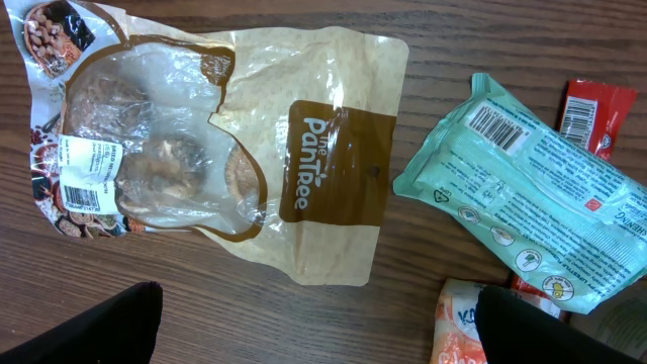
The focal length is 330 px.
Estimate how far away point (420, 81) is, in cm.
19.4
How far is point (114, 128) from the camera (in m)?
0.195
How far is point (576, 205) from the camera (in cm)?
16.1
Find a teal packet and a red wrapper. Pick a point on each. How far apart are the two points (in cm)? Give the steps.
Teal packet: pixel (544, 201), depth ≈ 16.6 cm
Red wrapper: pixel (598, 101), depth ≈ 17.8 cm
Difference in the image plane ≈ 6.6 cm
Depth difference = 17.8 - 16.6 = 1.2 cm
Straight-line distance = √(difference in the image plane² + depth difference²) = √(6.6² + 1.2²) = 6.7 cm
